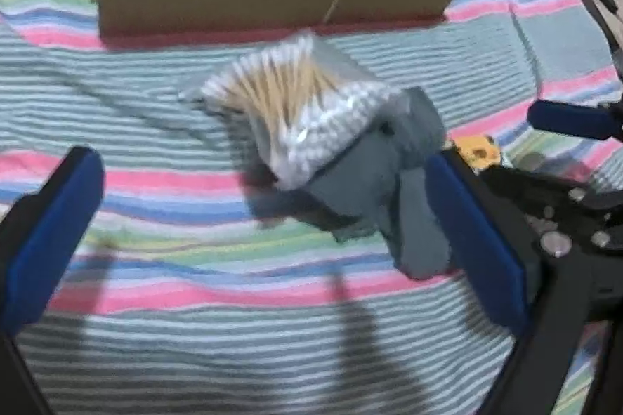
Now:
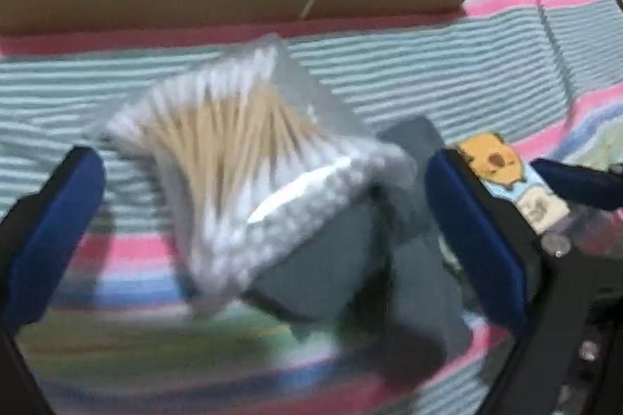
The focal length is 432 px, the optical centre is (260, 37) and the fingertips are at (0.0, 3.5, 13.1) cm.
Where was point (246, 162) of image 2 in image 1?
[302, 101]
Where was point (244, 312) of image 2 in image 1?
[296, 226]
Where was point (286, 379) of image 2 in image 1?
[330, 268]
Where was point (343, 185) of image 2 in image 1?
[364, 109]
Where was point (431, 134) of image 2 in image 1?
[425, 100]
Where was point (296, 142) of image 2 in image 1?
[332, 83]
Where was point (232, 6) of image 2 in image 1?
[274, 13]
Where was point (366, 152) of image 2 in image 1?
[377, 87]
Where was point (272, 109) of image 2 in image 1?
[314, 71]
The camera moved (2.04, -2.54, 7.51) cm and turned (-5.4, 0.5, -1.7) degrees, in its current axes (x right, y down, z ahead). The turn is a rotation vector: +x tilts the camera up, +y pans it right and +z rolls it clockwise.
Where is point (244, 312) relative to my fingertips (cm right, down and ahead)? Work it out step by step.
Same point in image 1: (296, 226)
Lens distortion: too large to triangulate
Depth ≈ 13.2 cm
Right of the camera ≈ -0.6 cm
Down from the camera ≈ 9.9 cm
Offset = (right, down, depth) - fingertips = (-0.6, 9.9, 13.2) - (0.0, 3.5, 13.1) = (-0.6, 6.4, 0.1) cm
Between the fingers? no
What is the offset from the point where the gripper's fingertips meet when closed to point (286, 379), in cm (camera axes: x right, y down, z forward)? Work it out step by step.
Same point in image 1: (330, 268)
Lens distortion: too large to triangulate
Depth ≈ 11.1 cm
Right of the camera ≈ 0.9 cm
Down from the camera ≈ 11.5 cm
Offset = (right, down, depth) - fingertips = (0.9, 11.5, 11.1) - (0.0, 3.5, 13.1) = (0.9, 8.0, -2.0) cm
Between the fingers? no
